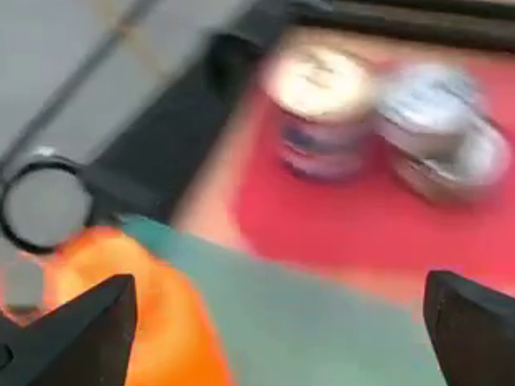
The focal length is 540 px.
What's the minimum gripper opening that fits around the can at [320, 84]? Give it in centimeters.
7.0 centimeters
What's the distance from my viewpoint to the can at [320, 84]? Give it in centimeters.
42.5 centimeters
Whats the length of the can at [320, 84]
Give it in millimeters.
109 millimeters
